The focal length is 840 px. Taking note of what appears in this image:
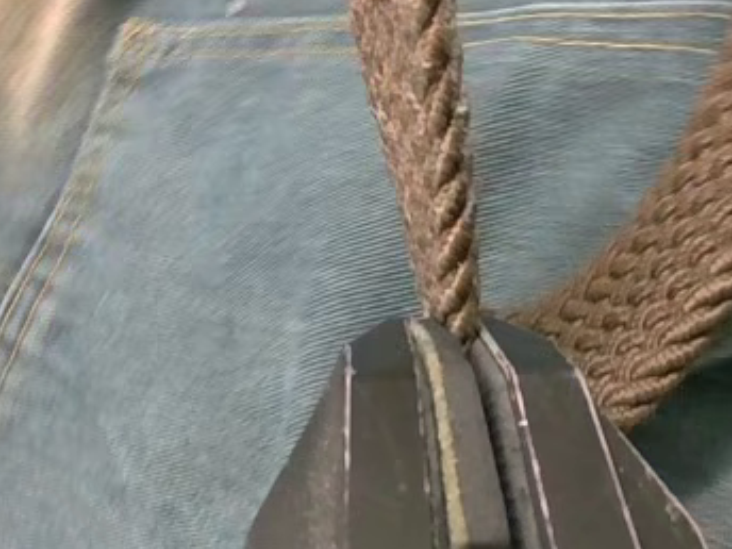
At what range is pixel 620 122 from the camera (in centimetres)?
14.6

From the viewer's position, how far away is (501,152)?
160 millimetres

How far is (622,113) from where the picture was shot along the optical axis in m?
0.15

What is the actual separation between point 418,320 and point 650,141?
7.2cm

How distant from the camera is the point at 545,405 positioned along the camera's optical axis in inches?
2.81

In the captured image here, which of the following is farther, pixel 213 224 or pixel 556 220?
pixel 213 224

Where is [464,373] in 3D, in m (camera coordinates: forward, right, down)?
(0.077, 0.009, 0.009)

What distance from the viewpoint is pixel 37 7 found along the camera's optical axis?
0.810 ft

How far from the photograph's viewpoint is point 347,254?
175mm

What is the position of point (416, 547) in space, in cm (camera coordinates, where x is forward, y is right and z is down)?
(5.9, 0.4, 2.0)

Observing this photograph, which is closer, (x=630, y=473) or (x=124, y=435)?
(x=630, y=473)

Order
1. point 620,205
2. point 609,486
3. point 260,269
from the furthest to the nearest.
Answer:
point 260,269
point 620,205
point 609,486

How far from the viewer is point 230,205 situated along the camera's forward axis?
0.20 m

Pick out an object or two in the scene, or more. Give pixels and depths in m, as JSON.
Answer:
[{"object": "belt", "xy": [437, 175], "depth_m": 0.087}]

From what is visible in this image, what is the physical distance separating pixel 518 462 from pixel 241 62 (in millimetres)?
174

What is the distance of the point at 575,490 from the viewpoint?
0.06 meters

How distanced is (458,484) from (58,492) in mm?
171
